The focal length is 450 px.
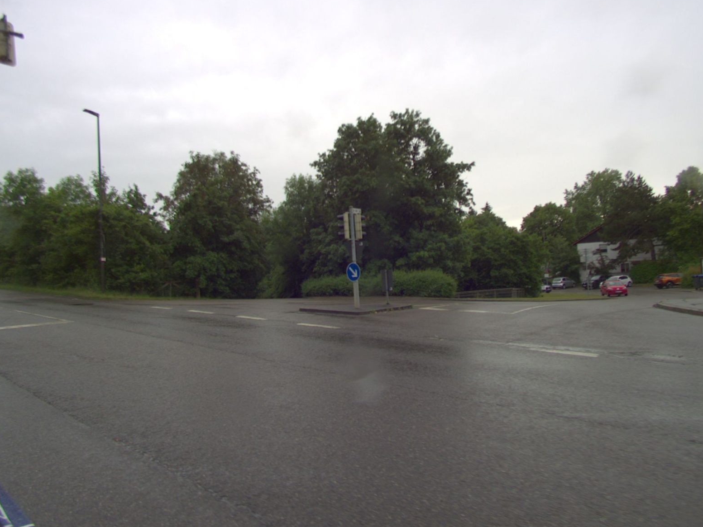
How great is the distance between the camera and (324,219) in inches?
1337

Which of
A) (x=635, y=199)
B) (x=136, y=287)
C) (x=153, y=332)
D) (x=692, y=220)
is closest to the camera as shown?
(x=153, y=332)

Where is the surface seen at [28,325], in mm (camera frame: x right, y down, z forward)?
(-9083, 1696, 12575)

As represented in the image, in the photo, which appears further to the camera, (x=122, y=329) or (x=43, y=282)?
(x=43, y=282)

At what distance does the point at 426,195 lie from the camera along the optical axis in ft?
110

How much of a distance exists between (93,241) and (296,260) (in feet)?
50.5

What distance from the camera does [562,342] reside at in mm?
8955

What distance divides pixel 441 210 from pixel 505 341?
869 inches

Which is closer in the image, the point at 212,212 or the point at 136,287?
the point at 136,287

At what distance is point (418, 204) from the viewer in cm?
2934

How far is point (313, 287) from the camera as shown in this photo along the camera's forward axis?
102 ft

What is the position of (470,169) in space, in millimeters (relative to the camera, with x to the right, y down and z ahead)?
(8983, -6917, 34337)

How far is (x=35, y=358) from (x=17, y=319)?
8310mm

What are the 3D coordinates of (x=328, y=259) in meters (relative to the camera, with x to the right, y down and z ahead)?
(-1.53, -0.26, 29.87)

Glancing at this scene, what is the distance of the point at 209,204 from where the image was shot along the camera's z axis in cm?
3065

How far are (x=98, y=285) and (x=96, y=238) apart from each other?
2.65 metres

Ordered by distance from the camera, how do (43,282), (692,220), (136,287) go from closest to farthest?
(136,287), (43,282), (692,220)

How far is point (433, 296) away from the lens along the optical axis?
26.9m

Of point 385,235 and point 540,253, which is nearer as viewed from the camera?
point 385,235

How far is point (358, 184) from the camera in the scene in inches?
1227

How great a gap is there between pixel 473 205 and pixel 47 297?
93.6 feet

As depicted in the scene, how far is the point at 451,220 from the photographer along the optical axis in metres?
30.9

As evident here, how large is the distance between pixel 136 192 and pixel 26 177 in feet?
34.6
